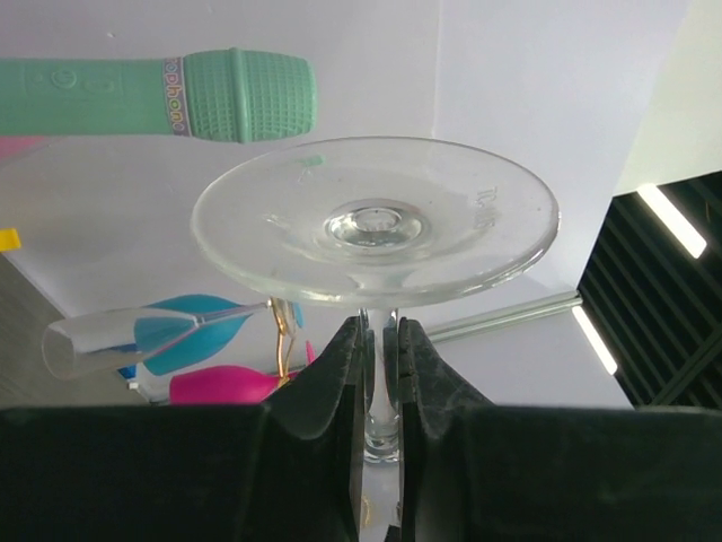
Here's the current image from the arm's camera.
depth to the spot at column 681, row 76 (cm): 96.8
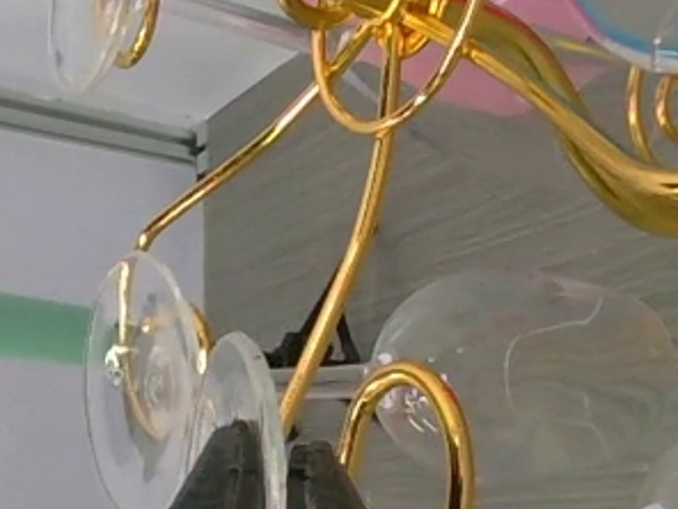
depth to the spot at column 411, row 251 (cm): 69.5
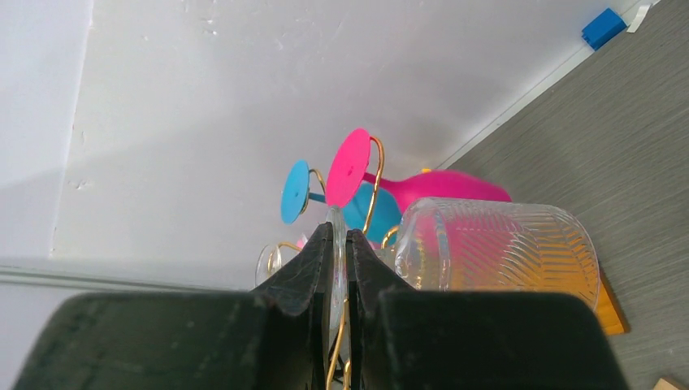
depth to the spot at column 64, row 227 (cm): 68.6
